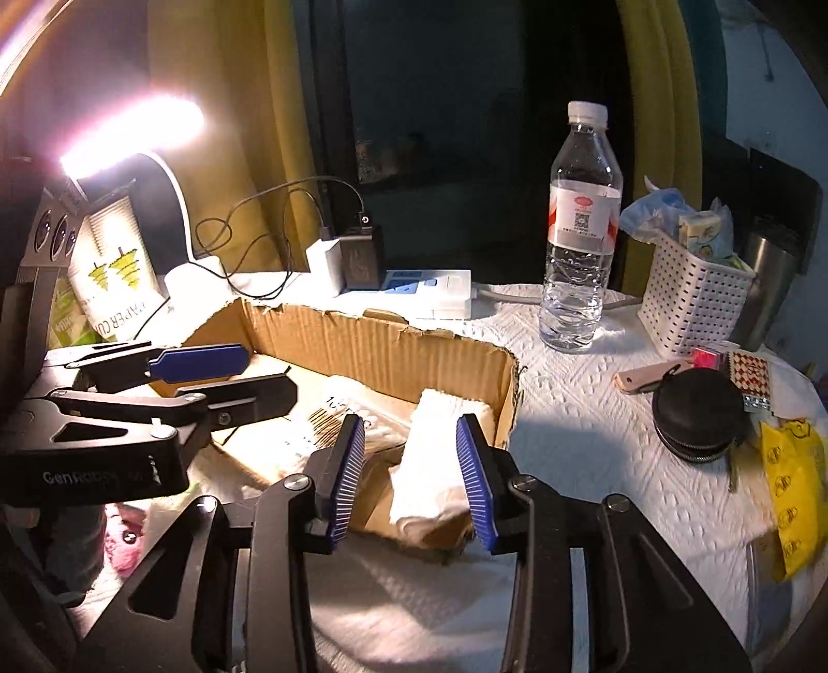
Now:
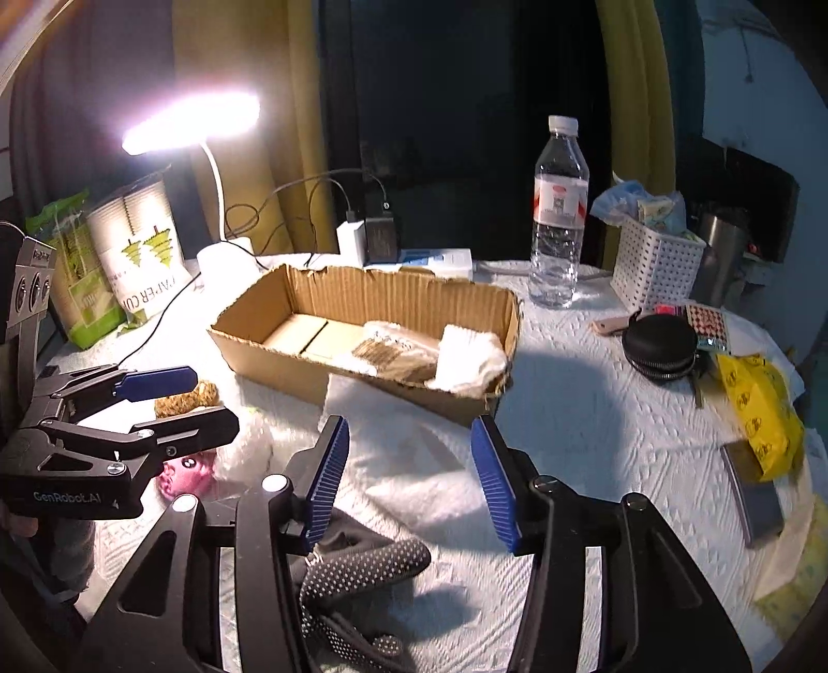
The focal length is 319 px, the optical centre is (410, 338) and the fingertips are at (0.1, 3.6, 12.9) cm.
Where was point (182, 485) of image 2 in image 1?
[123, 561]
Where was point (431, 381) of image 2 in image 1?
[395, 469]
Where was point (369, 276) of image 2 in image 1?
[329, 320]
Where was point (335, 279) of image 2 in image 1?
[293, 320]
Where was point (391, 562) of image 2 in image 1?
out of view
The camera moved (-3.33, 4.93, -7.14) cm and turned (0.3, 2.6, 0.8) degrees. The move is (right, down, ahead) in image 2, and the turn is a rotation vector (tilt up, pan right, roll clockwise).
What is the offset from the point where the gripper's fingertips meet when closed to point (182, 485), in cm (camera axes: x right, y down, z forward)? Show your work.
Same point in image 1: (123, 561)
Lens distortion: too large to triangulate
Depth ~ 16.5 cm
Right of the camera ~ -16.1 cm
Down from the camera ~ 10.4 cm
From the fingertips = (right, down, depth) - fingertips = (-16.1, 10.4, 16.5) - (0.1, 3.6, 12.9) = (-16.2, 6.8, 3.6) cm
Between the fingers? no
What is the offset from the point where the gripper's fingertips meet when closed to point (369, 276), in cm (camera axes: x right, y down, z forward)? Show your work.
Same point in image 1: (329, 320)
Lens distortion: small
With the camera's turn undone = (329, 320) rotated by (-0.3, -2.6, -0.8) degrees = (313, 323)
Parallax in x = 313 - 369 = -56 px
Pixels from centre = 313 - 410 = -97 px
Depth = (focal length * move right - pixels from centre * move ahead) / parallax = (319 * (-3.33) - (-97) * (-7.14)) / (-56) = (-1062.27 - 692.58) / (-56) = -1754.85 / (-56) = 31.3 cm
Right of the camera = (x - centre x) * depth / focal length = (369 - 410) * 31.3 / 319 = -4.0 cm
Down from the camera = (y - centre y) * depth / focal length = (276 - 338) * 31.3 / 319 = -6.1 cm
From the fingertips = (right, down, depth) - fingertips = (-4.0, -6.1, 31.3) - (0.1, 3.6, 12.9) = (-4.1, -9.7, 18.4) cm
Between the fingers? no
